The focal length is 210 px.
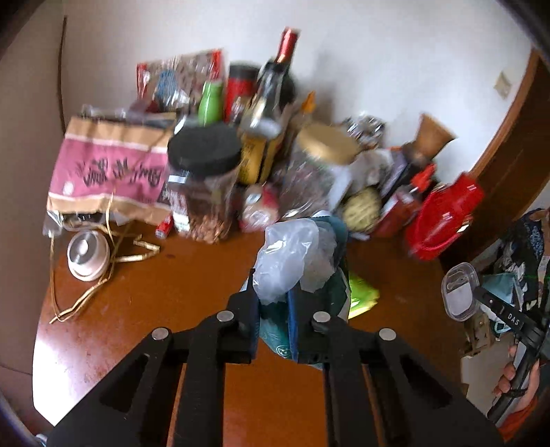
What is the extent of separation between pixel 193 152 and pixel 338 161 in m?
0.181

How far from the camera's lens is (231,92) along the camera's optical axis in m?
0.340

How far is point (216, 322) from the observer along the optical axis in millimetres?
73

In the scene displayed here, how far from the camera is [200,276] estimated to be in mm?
279

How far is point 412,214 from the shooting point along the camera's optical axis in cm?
34.9

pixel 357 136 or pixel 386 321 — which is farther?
pixel 357 136

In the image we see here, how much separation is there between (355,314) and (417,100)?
559 millimetres

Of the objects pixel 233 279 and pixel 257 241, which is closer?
pixel 233 279

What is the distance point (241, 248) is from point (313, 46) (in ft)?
1.492

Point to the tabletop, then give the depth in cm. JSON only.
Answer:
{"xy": [153, 304], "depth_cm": 23.7}

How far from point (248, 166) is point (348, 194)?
0.628 feet

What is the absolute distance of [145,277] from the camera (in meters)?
0.256

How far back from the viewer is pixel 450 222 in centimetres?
28.5

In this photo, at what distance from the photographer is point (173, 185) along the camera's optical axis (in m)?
0.229

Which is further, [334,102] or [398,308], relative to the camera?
[334,102]

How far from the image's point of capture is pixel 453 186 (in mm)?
279

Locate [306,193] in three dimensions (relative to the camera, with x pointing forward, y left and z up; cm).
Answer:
(31.4, -4.8, 4.5)

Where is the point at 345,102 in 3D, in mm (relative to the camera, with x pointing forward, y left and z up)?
(456, -179, 306)
